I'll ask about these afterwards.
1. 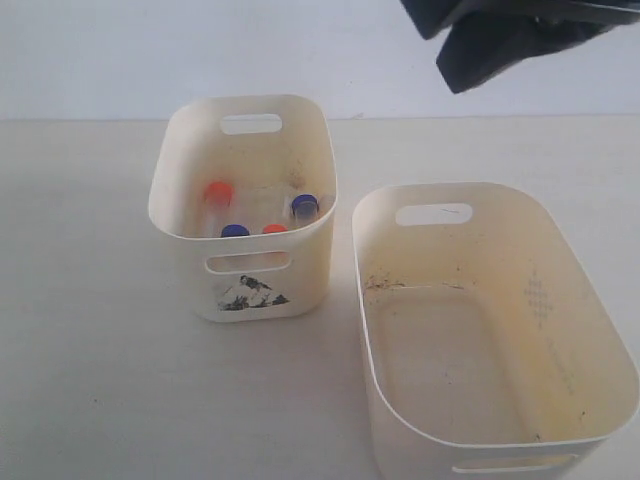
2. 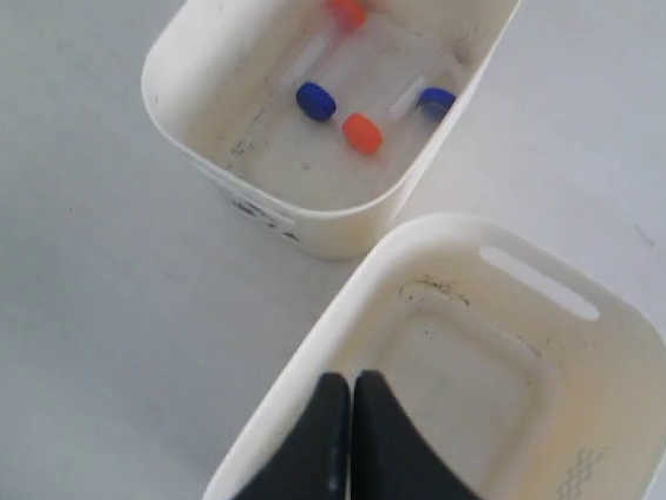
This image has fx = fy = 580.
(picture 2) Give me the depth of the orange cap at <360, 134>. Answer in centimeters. 48 cm
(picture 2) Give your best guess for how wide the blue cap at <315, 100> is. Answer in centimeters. 4 cm
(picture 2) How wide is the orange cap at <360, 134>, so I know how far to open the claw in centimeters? 4 cm
